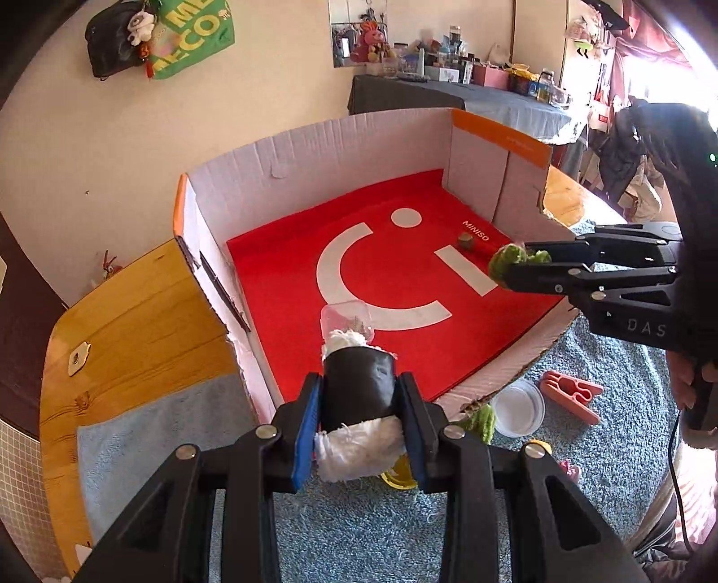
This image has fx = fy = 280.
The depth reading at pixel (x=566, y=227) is 18.6 centimetres.
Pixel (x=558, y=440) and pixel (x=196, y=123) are 130.9 centimetres apart.
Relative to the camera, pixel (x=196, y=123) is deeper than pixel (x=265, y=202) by 53.8 centimetres.
